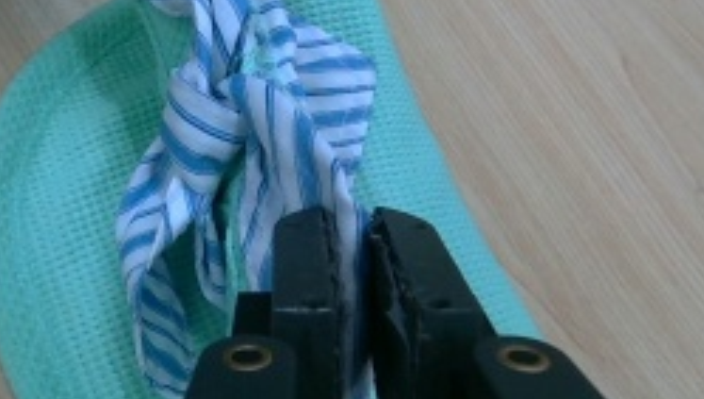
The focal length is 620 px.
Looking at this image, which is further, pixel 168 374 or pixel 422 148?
pixel 422 148

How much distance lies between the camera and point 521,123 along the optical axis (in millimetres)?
216

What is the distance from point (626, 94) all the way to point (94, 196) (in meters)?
0.190

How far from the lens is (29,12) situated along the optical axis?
0.179 metres

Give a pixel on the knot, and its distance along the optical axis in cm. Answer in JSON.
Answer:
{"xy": [221, 117], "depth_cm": 9.9}

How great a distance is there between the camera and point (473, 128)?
0.683 feet

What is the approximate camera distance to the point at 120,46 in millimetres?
177

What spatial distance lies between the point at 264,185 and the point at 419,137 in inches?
3.52

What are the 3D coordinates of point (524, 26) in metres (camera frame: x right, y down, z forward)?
(0.063, -0.064, 0.238)

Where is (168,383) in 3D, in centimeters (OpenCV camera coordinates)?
(-3.6, 3.5, 11.5)

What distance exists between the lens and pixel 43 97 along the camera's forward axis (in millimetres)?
164

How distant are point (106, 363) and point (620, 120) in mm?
190

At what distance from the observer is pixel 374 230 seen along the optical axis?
0.091 m

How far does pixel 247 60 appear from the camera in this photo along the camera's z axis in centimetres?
10.9

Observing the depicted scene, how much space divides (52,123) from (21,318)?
0.056 meters

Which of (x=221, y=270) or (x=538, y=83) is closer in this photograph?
(x=221, y=270)

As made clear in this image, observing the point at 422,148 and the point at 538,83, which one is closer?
the point at 422,148

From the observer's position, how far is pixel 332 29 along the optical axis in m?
0.176
